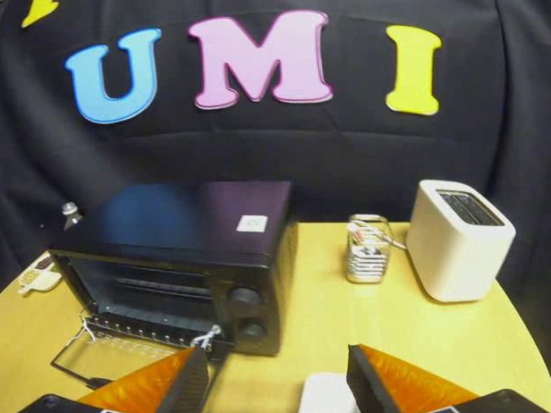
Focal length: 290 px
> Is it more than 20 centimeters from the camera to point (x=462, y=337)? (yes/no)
yes
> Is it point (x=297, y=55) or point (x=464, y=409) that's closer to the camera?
Point (x=464, y=409) sits closer.
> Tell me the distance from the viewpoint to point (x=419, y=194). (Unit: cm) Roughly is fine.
About 52 centimeters from the camera.
